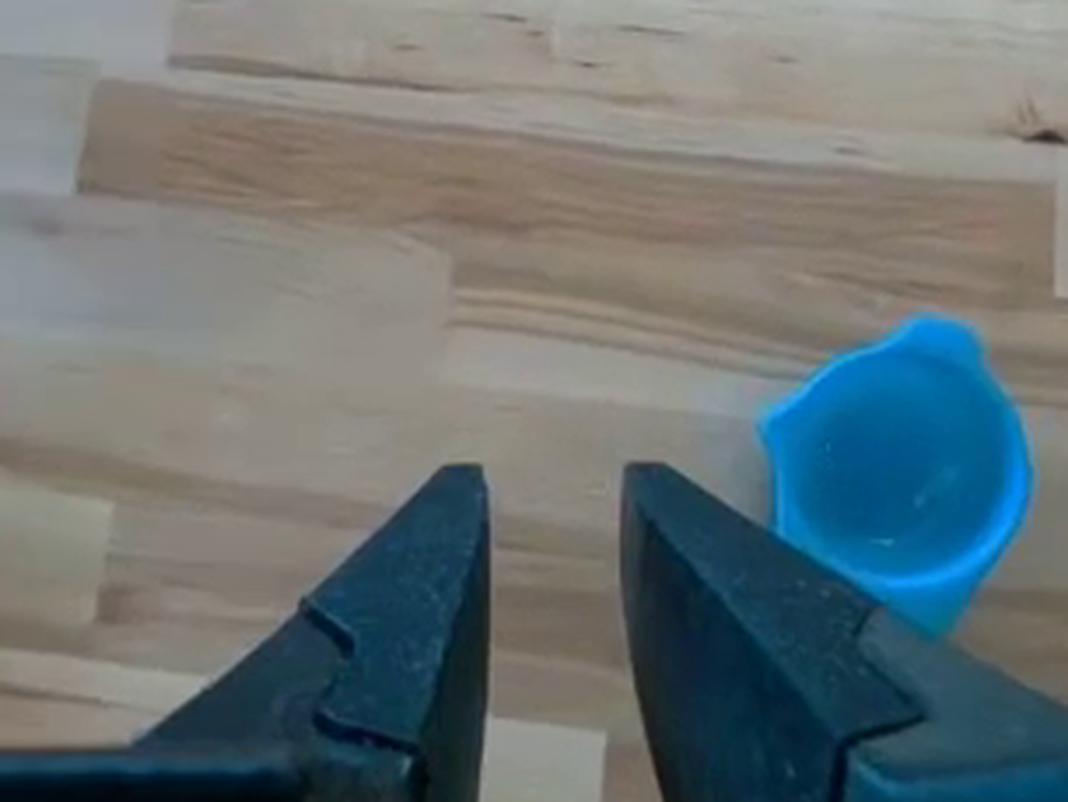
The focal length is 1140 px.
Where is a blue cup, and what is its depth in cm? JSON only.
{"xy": [901, 471], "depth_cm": 29.3}
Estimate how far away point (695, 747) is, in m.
0.087
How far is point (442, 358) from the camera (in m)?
0.328
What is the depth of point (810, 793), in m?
0.064
